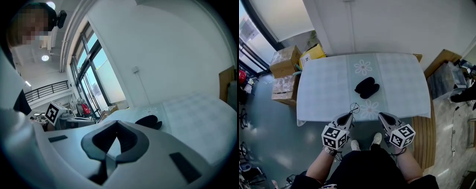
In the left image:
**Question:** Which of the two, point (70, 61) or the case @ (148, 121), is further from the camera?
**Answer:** point (70, 61)

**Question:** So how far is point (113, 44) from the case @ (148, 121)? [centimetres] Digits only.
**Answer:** 125.6

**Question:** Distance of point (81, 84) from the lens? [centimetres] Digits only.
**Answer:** 267.0

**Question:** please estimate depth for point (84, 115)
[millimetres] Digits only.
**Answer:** 2406

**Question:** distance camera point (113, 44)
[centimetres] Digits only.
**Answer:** 83.5

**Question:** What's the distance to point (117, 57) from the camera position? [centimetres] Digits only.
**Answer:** 89.2

